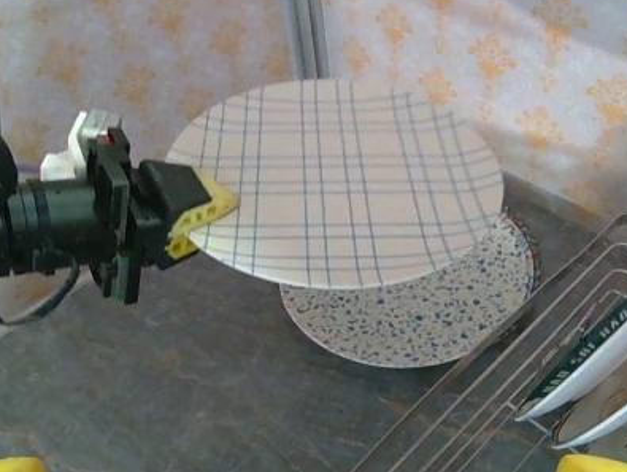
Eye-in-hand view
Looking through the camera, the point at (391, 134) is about twenty inches away.
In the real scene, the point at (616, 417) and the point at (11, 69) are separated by twenty-five inches, point to point.
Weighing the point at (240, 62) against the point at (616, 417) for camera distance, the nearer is the point at (616, 417).
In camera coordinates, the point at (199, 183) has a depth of seventeen inches.
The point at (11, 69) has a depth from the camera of twenty-five inches.
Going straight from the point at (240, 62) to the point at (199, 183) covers eighteen inches.
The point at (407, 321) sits twenty-four inches from the camera.
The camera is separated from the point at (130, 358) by twenty-five inches.
